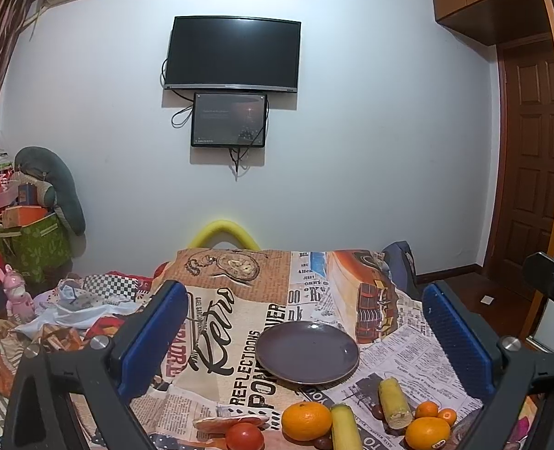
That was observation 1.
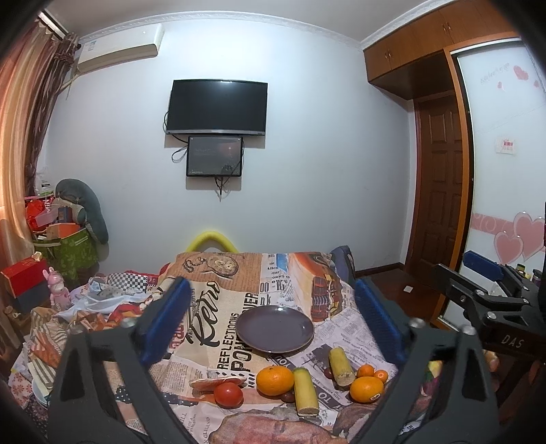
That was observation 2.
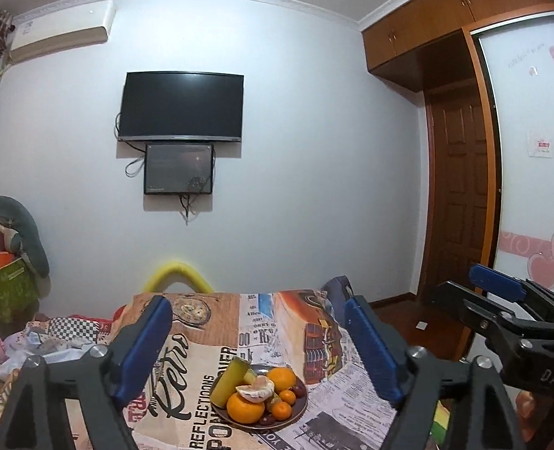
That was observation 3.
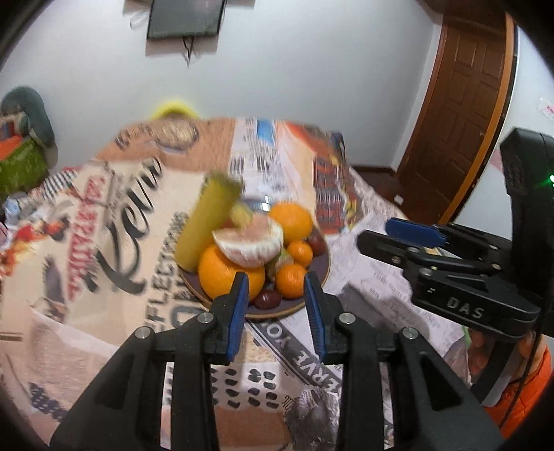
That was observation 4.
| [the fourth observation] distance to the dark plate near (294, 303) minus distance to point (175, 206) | -0.10 m |
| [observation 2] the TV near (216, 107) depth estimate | 1.31 m |
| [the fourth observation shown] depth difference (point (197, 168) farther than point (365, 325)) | 0.33 m |
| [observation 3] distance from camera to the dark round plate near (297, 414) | 0.37 m |
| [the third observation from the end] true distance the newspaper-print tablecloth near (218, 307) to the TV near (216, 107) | 1.33 m |
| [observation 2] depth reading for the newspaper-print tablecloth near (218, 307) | 0.56 m |
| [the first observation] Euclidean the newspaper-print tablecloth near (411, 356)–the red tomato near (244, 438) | 0.36 m |
